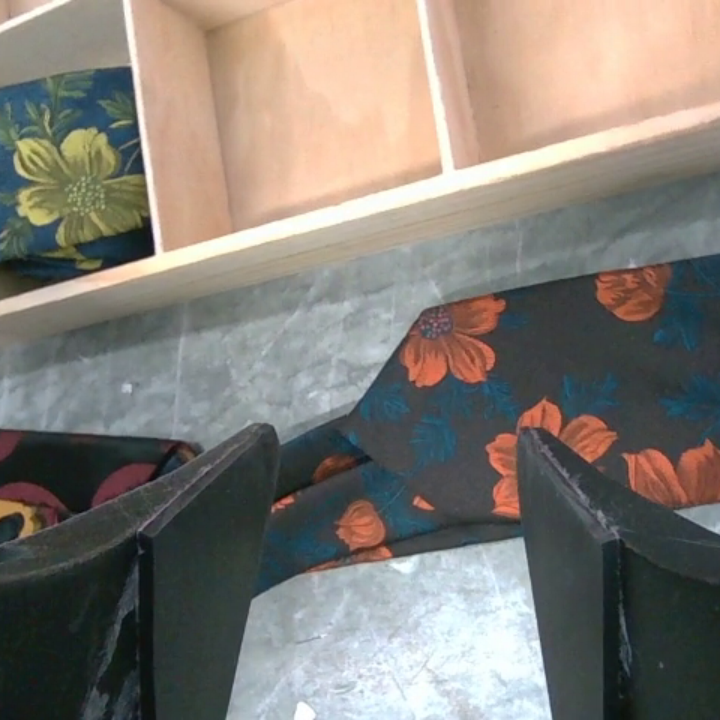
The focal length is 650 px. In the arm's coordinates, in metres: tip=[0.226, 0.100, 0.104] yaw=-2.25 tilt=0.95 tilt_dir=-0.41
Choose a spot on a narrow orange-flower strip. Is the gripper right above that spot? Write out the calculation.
Narrow orange-flower strip: at (443, 351)
Where the gripper would land: (486, 418)
Error right in the image ~ -0.016 m
Error up in the image ~ 0.024 m
Image right, in the arm's axes = (cos(yaw), sin(yaw)) = (cos(-2.25), sin(-2.25)) = (-0.628, -0.778)
Image up, in the arm's axes = (-sin(yaw), cos(yaw)) = (0.778, -0.628)
Move = error right * image right + error up * image up = -0.016 * (-0.628, -0.778) + 0.024 * (0.778, -0.628) = (0.029, -0.003) m
Goal = tip + move = (0.226, 0.100) + (0.029, -0.003) = (0.255, 0.097) m
Length of the move = sqrt(0.029**2 + (-0.003)**2) = 0.029 m
Lined up (within 0.02 m)? 0.029 >= 0.02, so no
